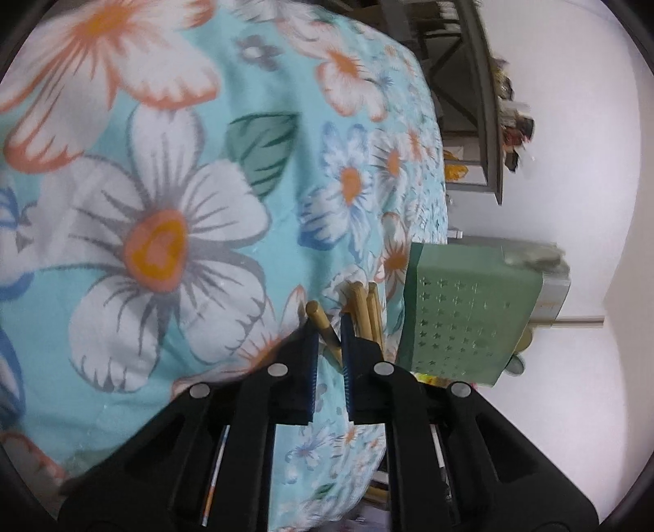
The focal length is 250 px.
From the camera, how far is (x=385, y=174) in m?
0.14

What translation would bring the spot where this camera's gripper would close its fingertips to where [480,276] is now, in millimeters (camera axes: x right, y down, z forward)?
(129, -21, 55)

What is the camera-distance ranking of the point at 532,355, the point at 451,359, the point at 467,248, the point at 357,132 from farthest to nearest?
the point at 532,355, the point at 451,359, the point at 467,248, the point at 357,132

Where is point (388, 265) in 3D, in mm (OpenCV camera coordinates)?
(42, 4, 175)

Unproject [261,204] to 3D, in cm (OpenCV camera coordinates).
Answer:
(-1.9, -1.6, 6.9)

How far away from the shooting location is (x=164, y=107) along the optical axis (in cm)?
3.8

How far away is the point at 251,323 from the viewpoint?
7.1 centimetres

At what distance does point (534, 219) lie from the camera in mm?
1792

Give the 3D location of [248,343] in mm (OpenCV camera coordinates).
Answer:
(-24, 25, 70)

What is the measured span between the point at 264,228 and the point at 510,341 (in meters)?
0.26

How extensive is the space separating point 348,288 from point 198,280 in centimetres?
8.2

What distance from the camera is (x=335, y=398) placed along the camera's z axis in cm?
12.9

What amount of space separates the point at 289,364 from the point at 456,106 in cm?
199.8

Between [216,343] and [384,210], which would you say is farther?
[384,210]

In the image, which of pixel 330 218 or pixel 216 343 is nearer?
pixel 216 343

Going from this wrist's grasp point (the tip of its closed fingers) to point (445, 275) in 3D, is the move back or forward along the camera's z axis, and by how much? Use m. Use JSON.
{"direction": "forward", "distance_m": 0.072}

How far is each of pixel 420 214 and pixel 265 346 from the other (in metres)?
0.21

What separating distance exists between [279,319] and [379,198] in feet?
0.31

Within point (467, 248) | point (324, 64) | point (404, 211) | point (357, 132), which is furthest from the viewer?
point (467, 248)

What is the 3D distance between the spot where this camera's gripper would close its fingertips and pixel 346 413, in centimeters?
7.3

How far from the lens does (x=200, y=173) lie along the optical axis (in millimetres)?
50

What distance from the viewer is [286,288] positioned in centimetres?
8.4

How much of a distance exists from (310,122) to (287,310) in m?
0.07

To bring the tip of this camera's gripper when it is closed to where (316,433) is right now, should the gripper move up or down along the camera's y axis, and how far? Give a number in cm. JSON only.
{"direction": "down", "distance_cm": 6.0}

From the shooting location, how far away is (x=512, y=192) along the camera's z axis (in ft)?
5.87

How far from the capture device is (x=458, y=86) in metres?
1.32

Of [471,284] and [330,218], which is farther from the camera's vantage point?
[471,284]
